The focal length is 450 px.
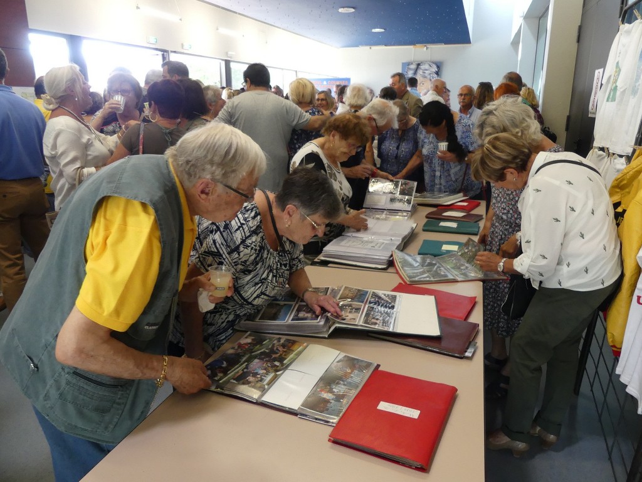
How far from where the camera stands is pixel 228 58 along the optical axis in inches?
357

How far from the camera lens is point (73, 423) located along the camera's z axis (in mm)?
1025

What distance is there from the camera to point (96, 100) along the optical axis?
13.6 ft

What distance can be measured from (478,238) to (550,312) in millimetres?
800

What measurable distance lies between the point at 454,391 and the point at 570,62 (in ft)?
14.3

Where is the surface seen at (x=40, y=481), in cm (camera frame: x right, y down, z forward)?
(-115, 99, 184)

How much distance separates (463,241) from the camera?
7.70 feet

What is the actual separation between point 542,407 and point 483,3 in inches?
498

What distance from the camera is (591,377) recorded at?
101 inches

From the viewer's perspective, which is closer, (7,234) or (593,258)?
(593,258)

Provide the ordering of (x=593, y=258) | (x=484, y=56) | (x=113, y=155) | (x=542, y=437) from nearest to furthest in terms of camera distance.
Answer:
(x=593, y=258) → (x=542, y=437) → (x=113, y=155) → (x=484, y=56)

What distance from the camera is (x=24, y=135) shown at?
2.71 meters

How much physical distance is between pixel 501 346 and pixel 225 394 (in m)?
1.89

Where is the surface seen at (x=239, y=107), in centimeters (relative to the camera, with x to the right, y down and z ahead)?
(-59, -97, 325)

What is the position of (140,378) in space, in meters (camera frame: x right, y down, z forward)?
(-0.40, 0.31, 1.00)

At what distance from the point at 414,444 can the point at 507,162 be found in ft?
3.72

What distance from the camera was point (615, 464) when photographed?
192 centimetres

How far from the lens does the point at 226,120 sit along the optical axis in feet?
11.0

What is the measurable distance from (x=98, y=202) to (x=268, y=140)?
8.00ft

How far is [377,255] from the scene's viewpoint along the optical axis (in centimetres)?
204

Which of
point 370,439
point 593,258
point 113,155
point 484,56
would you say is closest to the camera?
point 370,439

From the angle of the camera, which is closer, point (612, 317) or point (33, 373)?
point (33, 373)
